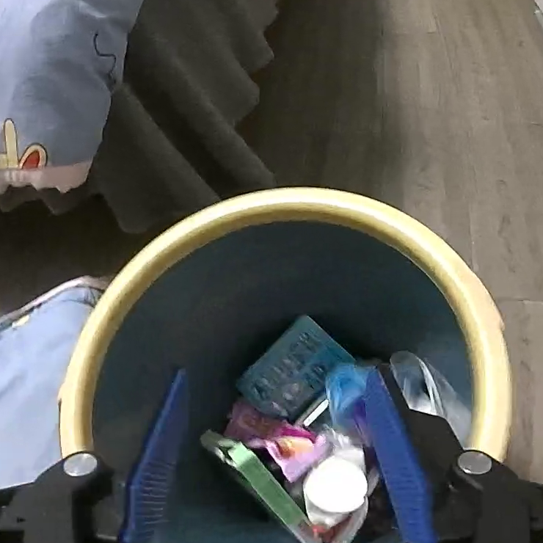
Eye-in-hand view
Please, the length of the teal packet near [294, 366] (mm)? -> About 99 mm, I think.
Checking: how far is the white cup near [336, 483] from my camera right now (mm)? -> Close to 330 mm.
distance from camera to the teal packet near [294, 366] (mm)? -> It's roughly 402 mm from the lens.
